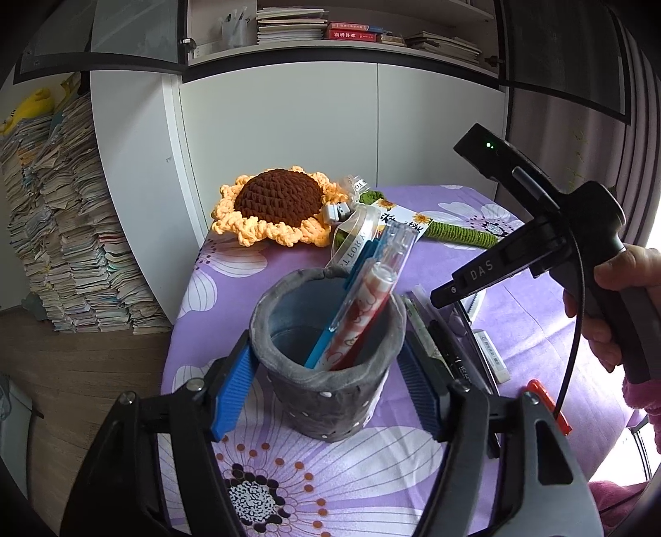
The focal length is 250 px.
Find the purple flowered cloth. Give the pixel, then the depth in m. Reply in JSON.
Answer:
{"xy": [533, 331], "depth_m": 0.201}

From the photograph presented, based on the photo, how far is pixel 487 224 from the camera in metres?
0.383

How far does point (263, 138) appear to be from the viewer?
574 mm

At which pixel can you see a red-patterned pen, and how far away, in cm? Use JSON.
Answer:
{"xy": [364, 318], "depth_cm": 9.6}

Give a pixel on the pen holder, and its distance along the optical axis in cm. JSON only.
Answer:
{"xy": [326, 406], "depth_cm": 9.3}

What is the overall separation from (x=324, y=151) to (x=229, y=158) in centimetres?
25.5

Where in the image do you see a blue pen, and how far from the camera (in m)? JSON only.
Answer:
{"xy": [319, 349], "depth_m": 0.110}

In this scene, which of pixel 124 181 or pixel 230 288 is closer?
pixel 230 288

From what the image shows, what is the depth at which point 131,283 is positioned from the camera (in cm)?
72.0

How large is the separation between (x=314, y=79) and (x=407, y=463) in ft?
2.366

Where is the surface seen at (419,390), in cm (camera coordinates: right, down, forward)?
(3.3, 4.5, 8.3)

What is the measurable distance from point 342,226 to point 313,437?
0.233 m

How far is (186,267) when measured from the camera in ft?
2.182

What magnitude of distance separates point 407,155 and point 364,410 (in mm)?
740

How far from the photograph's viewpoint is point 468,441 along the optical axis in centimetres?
4.7

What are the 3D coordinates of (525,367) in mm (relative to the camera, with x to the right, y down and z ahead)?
(179, 91, 171)

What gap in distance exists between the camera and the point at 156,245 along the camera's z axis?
60.0 cm

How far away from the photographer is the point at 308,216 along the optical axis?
327 millimetres

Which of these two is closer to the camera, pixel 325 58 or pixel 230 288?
pixel 230 288

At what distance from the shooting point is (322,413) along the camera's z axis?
0.325 ft

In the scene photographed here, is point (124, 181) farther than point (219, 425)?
Yes
